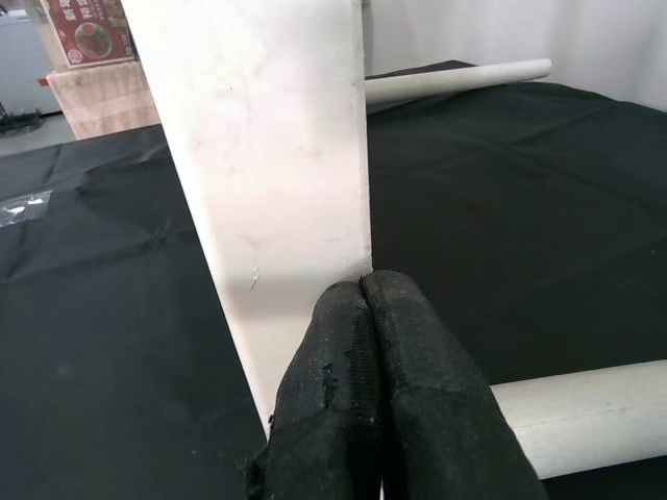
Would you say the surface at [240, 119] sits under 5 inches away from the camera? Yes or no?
Yes.
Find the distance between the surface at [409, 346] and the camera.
2.6 inches.
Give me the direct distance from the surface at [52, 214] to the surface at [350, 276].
16.1 inches.
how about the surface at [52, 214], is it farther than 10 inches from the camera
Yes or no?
Yes.
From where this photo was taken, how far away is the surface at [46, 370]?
9.5 inches.
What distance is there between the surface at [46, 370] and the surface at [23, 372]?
0.5 inches.
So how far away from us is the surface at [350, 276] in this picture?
3.9 inches.
